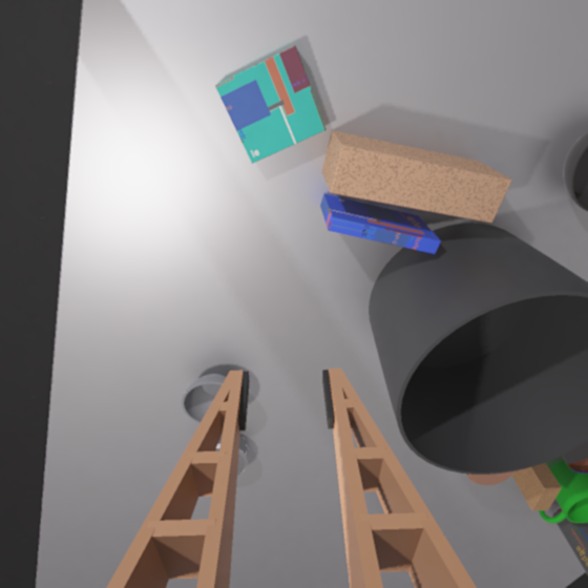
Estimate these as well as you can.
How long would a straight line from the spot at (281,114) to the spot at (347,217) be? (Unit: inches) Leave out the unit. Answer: 4.6
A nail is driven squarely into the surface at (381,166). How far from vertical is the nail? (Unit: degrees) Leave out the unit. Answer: 0
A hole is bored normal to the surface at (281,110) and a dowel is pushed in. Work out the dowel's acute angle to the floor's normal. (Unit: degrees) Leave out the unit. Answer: 0
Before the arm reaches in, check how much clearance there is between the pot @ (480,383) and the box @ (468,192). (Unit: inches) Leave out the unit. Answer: 1.0
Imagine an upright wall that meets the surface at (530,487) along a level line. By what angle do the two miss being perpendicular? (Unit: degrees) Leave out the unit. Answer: 90
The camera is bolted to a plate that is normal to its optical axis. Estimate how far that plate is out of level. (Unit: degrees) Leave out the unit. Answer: 31
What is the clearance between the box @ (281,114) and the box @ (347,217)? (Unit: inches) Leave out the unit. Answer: 2.6
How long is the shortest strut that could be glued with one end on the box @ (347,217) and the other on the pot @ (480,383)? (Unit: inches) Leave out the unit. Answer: 0.4
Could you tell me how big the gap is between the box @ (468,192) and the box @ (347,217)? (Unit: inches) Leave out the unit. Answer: 0.9
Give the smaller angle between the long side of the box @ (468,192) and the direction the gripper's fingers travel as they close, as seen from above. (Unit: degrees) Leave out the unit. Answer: 12
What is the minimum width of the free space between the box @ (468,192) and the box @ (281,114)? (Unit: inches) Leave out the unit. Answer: 0.3
